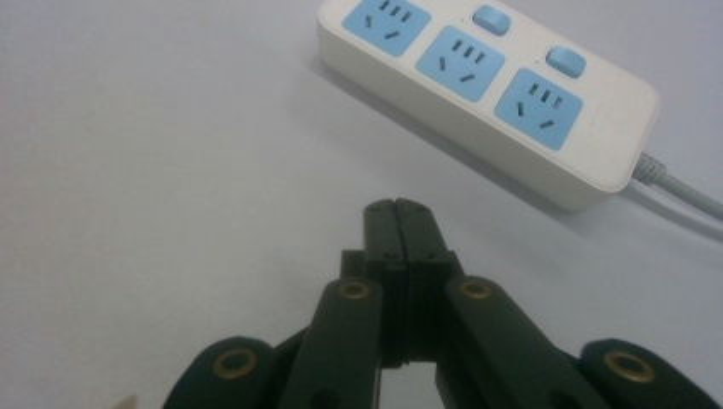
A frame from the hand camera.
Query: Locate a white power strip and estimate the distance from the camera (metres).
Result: (x=486, y=72), 0.18 m
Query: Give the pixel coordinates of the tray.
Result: I can't find the tray in this picture.
